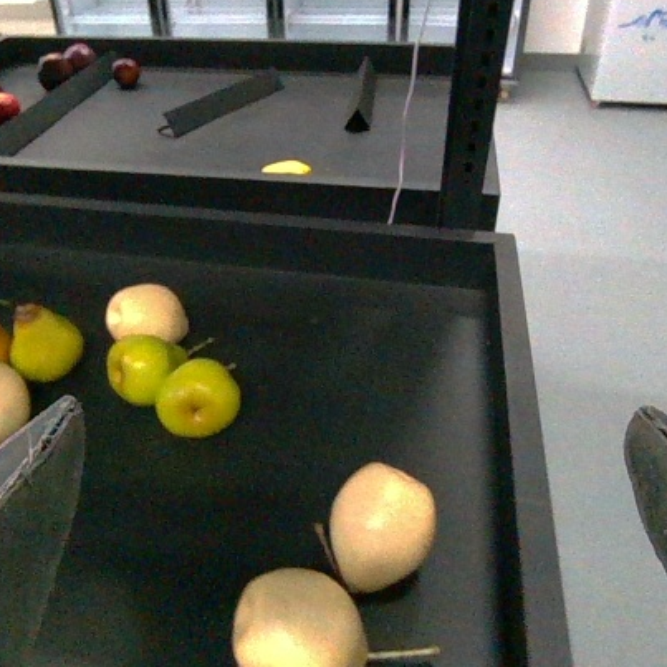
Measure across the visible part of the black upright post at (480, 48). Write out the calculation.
Actual size ≈ 5.5 cm
Edge pixels: (455, 44), (504, 52)
Size in pixels = √((504 − 455)² + (52 − 44)²) = 50 px
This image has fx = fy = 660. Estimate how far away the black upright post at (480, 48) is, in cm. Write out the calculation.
Depth = focal length × actual size ÷ size in pixels = 660 × 5.5 ÷ 50 = 72.6 cm
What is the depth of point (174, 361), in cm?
67.0
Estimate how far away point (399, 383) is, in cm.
71.4
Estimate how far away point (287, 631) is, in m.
0.420
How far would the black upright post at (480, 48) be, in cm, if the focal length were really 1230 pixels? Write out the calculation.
Depth = focal length × actual size ÷ size in pixels = 1230 × 5.5 ÷ 50 = 135.3 cm
